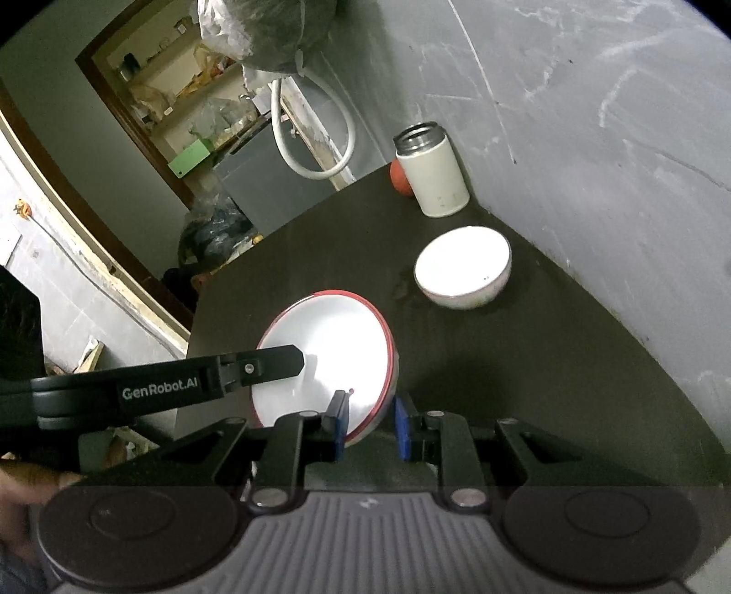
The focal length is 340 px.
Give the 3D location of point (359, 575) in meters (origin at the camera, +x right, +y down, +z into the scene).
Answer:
(-0.002, 0.036, 0.036)

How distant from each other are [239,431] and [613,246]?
0.236 meters

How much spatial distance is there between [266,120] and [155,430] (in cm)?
132.1

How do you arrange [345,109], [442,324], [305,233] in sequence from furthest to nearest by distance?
[345,109] → [305,233] → [442,324]

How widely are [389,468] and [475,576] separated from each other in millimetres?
207

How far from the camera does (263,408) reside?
0.544 feet

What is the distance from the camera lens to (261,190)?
1.135 metres

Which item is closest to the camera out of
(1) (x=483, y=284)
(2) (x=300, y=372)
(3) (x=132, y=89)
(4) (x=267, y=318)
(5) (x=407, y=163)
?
(2) (x=300, y=372)

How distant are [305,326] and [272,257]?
0.416 metres

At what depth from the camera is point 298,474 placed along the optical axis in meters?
0.065

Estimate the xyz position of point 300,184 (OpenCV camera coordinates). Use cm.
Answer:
(-26.7, -47.3, 116.8)

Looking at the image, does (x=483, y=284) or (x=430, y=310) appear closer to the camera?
(x=483, y=284)

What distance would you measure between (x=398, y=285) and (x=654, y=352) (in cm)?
25.6

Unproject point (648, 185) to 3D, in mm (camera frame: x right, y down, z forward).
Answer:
(143, -66, 122)

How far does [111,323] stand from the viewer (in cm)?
86.6

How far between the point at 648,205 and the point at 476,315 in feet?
0.575

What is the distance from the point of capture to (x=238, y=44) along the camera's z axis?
0.315 m

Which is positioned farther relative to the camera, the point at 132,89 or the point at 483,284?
the point at 132,89

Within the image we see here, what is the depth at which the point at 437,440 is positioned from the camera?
0.091 m

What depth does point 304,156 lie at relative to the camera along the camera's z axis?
1097 millimetres

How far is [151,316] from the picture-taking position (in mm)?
924

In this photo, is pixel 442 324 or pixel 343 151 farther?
pixel 343 151

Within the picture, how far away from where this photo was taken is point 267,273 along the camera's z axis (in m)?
0.526
